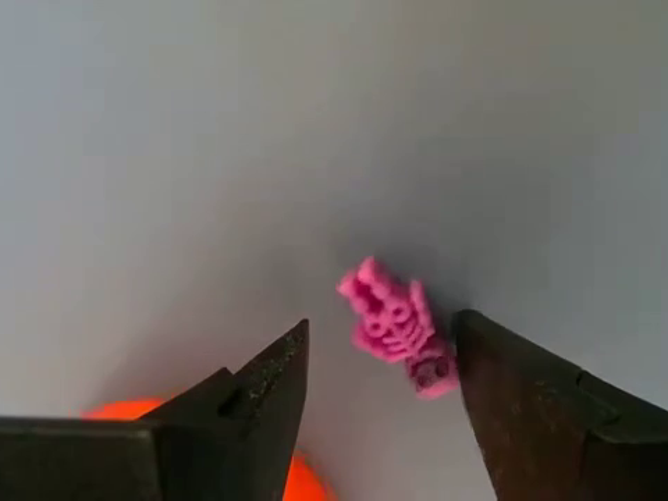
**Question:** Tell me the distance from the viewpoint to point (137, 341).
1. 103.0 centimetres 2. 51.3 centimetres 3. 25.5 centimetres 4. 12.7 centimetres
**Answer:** 4. 12.7 centimetres

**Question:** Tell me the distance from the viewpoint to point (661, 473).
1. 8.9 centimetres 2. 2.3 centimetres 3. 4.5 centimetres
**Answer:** 3. 4.5 centimetres

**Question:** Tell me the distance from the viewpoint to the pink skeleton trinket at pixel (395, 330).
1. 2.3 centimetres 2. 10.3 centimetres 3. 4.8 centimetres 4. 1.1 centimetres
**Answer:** 2. 10.3 centimetres

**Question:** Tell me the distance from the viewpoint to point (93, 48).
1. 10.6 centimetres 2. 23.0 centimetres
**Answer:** 1. 10.6 centimetres

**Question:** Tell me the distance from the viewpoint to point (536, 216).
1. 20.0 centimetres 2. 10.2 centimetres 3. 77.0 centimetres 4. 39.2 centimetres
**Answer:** 2. 10.2 centimetres

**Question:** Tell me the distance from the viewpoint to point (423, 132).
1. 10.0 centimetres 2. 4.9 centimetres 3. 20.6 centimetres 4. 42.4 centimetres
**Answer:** 1. 10.0 centimetres

